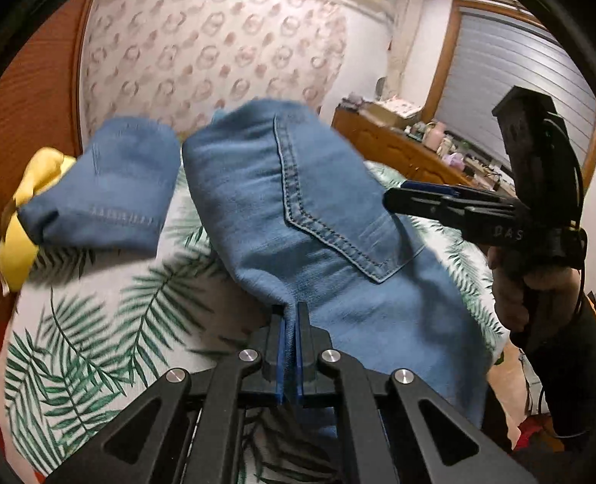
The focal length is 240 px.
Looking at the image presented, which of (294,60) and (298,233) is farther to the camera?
(294,60)

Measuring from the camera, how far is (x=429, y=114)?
1.517m

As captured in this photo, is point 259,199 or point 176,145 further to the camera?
point 176,145

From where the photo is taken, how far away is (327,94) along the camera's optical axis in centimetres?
183.1

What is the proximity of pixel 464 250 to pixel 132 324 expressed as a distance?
46.1cm

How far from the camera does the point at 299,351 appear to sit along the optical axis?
0.262 ft

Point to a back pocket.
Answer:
(334, 210)

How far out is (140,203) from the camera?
18.1 cm

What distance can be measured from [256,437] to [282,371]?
75 mm

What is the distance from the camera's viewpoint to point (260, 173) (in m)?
0.138

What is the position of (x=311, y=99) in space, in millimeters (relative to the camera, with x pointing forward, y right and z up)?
(1808, 124, 1264)

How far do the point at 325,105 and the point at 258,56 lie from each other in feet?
2.525

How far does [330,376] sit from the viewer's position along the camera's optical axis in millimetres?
68

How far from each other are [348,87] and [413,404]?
7.787 ft

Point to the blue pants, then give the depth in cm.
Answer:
[296, 210], 13.6 cm

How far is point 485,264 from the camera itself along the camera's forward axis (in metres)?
0.322

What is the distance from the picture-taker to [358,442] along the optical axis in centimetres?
3.8

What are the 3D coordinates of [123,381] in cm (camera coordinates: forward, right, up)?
(9.6, -10.8, -8.6)

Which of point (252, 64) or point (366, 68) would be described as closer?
point (252, 64)
